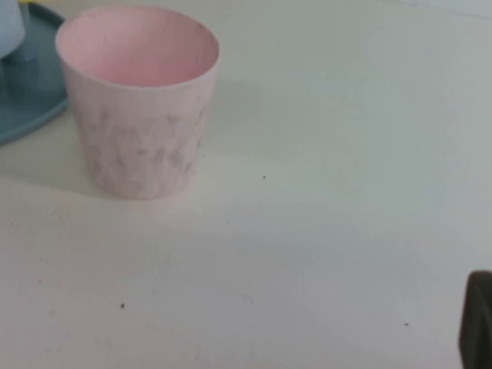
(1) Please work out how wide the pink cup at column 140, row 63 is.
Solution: 66 millimeters
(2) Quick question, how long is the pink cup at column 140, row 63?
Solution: 106 millimeters
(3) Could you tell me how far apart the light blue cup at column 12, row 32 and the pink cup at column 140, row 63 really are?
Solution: 67 millimeters
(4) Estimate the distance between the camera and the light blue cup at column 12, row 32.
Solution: 294 millimeters
